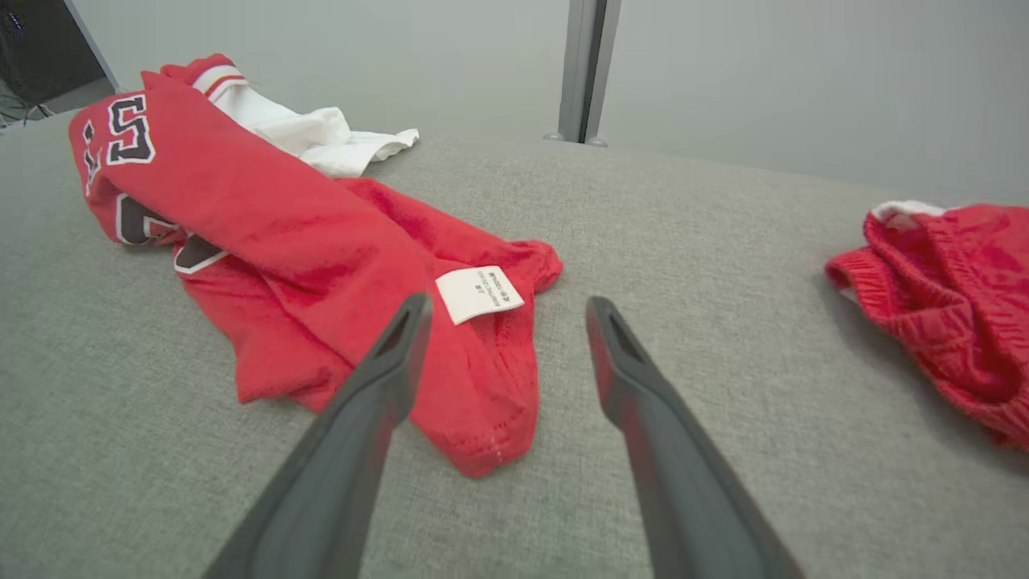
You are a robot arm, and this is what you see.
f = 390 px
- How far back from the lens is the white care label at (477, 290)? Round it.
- 16 cm.
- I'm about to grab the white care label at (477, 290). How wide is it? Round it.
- 3 cm.
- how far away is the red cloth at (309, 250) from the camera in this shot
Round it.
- 16 cm.
